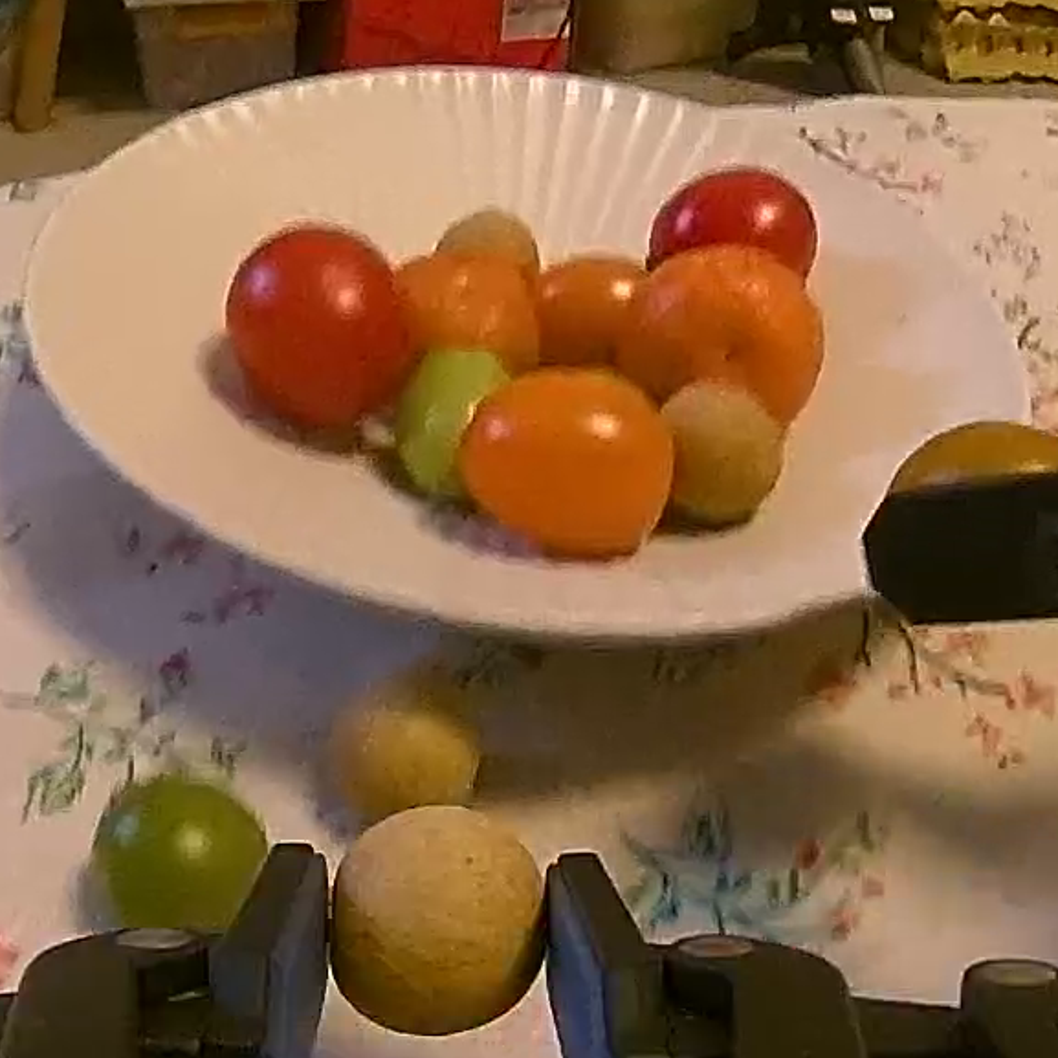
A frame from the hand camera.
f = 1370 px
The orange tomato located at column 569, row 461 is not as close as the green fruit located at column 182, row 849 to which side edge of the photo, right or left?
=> left
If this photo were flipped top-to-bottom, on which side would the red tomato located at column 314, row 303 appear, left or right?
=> left
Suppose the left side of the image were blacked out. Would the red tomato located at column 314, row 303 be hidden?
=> yes
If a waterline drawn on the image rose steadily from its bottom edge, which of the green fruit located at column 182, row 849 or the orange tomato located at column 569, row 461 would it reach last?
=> the orange tomato
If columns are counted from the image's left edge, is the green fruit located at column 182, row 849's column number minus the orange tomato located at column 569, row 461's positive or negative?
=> negative
